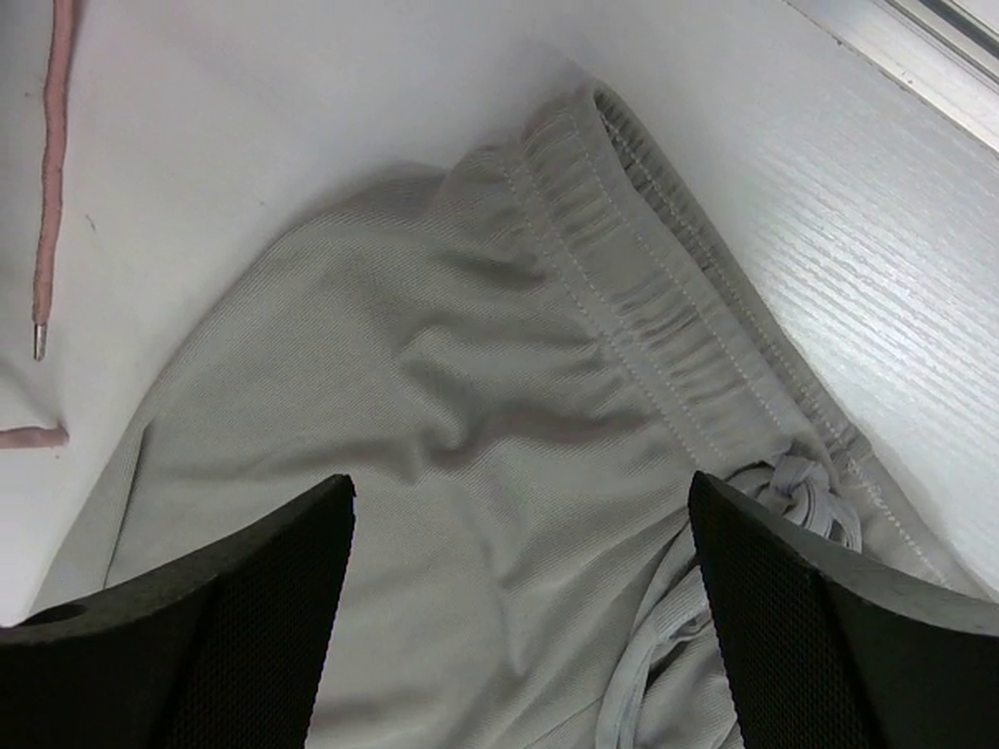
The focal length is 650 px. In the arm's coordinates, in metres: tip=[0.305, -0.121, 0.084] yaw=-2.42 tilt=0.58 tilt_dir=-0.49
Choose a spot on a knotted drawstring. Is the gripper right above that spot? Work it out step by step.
Knotted drawstring: at (792, 488)
Going straight down, the gripper lands at: (565, 401)
Gap right in the picture ≈ 0.069 m
Gap up in the picture ≈ -0.017 m
Picture right, in the arm's axes = (cos(yaw), sin(yaw)) = (cos(-2.42), sin(-2.42)) = (-0.751, -0.661)
Picture up, in the arm's axes = (-sin(yaw), cos(yaw)) = (0.661, -0.751)
Move = gap right × picture right + gap up × picture up = 0.069 × (-0.751, -0.661) + (-0.017) × (0.661, -0.751) = (-0.063, -0.033) m
New position = tip + move = (0.305, -0.121) + (-0.063, -0.033) = (0.242, -0.154) m
Distance to move = √((-0.063)² + (-0.033)²) = 0.071 m
Lined up (within 0.02 m)? 0.071 ≥ 0.02, so no
